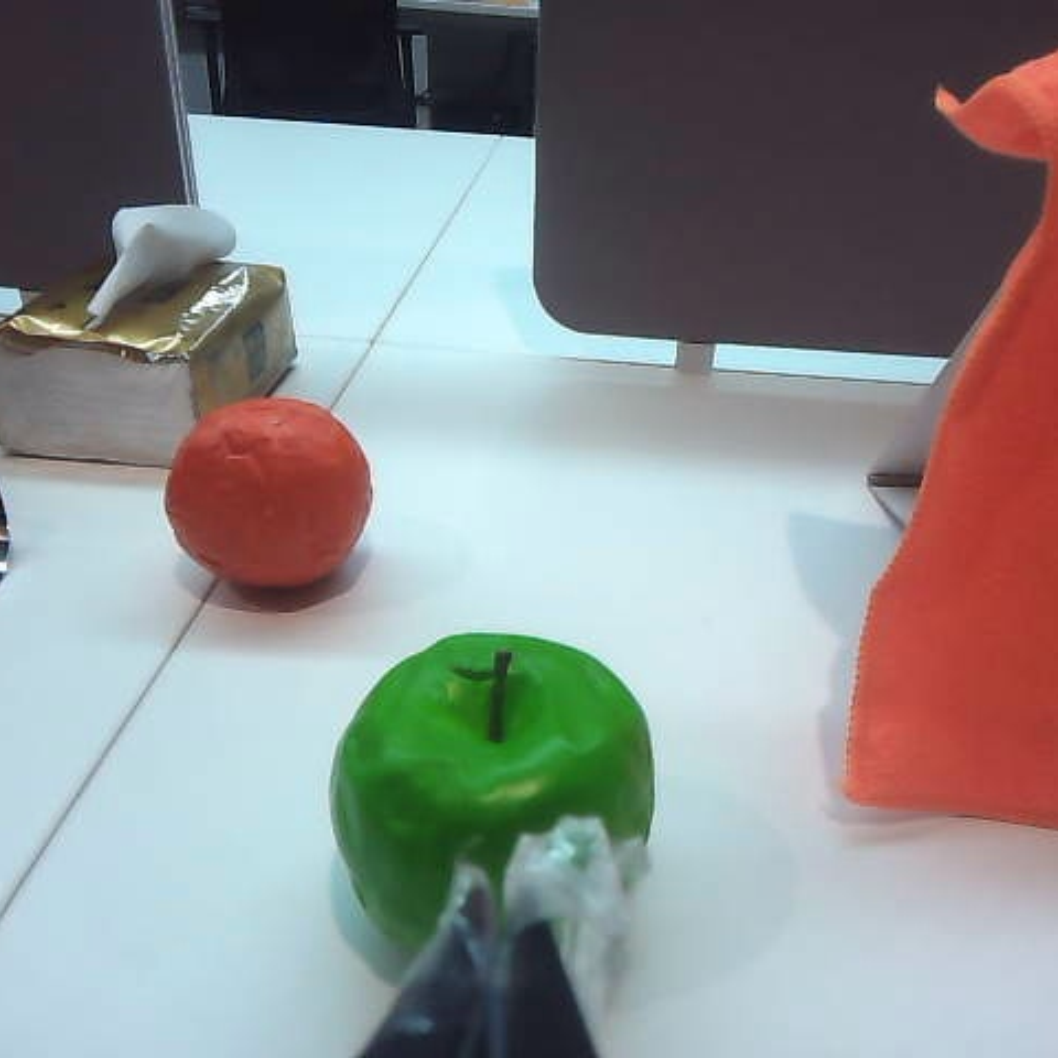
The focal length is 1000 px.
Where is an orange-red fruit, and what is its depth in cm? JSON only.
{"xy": [272, 474], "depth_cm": 35.0}
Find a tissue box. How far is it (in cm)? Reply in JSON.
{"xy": [115, 395], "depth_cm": 45.0}
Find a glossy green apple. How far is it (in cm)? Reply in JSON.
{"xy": [492, 737], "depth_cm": 23.6}
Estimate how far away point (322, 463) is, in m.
0.359
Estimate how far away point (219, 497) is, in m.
0.351
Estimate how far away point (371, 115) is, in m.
2.602
